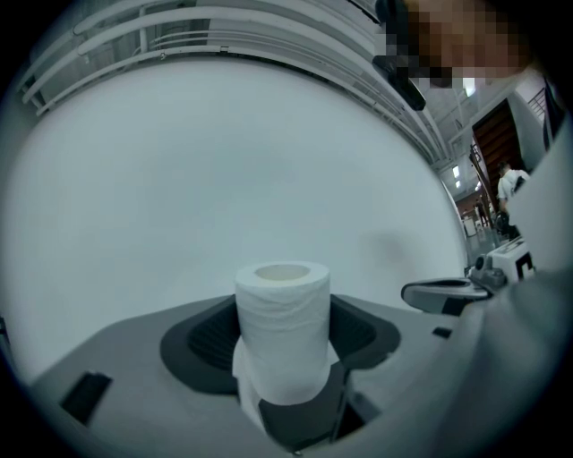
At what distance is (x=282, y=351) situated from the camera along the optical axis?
0.213 feet

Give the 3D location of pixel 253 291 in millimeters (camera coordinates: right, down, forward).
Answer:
(-15, 29, 58)

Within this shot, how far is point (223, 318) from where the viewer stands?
0.203 ft

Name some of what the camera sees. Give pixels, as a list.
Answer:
- roll [281,333]

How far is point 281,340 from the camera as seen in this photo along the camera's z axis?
0.062m

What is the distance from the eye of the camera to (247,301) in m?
0.061

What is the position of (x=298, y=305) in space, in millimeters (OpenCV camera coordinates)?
(6, 36, 58)

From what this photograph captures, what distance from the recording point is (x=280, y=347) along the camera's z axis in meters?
0.064

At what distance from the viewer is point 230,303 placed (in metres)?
0.071

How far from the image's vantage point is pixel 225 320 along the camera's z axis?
0.063 meters

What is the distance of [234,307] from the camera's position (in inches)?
2.88
